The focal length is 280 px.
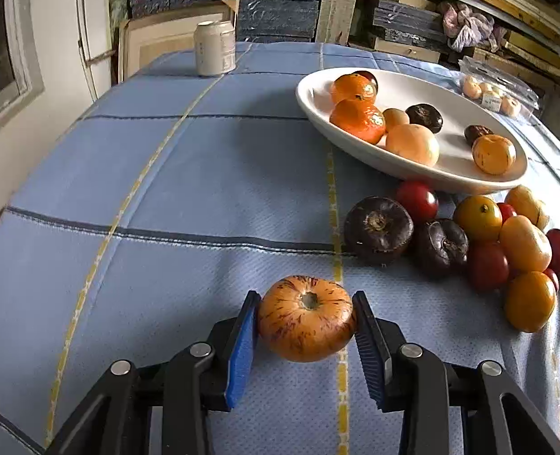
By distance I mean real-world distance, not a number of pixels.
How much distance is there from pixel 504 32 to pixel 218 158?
1595mm

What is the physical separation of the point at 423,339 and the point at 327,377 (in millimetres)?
57

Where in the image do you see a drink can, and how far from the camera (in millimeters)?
(215, 47), 343 millimeters

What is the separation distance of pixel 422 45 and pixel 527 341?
4.697 ft

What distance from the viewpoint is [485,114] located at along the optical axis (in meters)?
0.26

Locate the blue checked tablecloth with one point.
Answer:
(215, 173)

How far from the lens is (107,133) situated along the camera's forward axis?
0.846 feet

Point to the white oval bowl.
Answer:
(400,78)

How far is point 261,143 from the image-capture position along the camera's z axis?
0.24m

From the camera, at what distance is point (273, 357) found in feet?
0.41

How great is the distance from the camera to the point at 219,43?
0.34 meters

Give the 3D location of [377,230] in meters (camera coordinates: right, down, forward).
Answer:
(0.056, 0.002, 0.151)

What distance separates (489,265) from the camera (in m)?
0.13

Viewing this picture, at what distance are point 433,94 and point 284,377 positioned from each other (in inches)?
15.05

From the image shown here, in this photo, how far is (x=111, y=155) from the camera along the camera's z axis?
9.13 inches

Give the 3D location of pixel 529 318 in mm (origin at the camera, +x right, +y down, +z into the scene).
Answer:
(144, 54, 104)

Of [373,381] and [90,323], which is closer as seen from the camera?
[373,381]

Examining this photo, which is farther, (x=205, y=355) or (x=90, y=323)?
(x=90, y=323)

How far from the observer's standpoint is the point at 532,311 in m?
0.10
